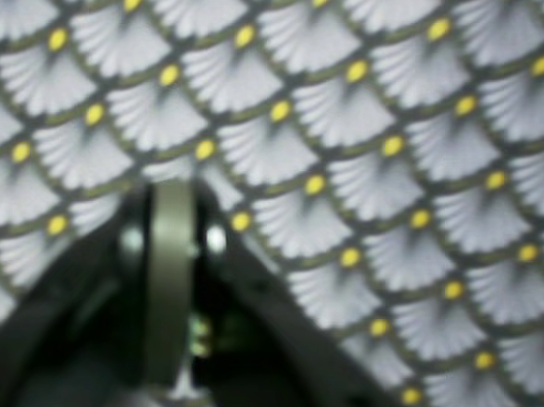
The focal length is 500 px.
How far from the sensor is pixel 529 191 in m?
0.19

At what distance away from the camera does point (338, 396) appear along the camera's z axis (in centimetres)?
6.5

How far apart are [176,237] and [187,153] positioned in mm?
75

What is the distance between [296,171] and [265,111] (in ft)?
0.07

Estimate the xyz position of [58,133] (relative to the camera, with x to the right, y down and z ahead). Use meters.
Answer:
(-0.070, -0.024, 0.157)

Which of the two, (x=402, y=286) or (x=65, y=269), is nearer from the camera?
(x=65, y=269)

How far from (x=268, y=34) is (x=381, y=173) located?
5.9 centimetres

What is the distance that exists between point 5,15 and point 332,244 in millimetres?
132

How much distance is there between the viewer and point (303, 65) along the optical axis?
0.574 feet

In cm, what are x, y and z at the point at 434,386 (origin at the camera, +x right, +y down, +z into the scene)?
(5.3, 6.2, 18.2)

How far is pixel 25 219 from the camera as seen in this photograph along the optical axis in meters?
0.15

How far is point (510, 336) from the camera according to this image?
187 mm

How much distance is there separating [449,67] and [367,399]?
14.4 cm

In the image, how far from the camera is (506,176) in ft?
0.62

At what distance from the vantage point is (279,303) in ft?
0.27

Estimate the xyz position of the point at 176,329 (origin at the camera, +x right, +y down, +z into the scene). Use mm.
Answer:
(-19, 25, 98)

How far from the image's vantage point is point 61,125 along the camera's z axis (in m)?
0.16

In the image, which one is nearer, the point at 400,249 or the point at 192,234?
the point at 192,234

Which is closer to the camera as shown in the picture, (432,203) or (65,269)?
(65,269)

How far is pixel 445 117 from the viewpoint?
7.24 inches
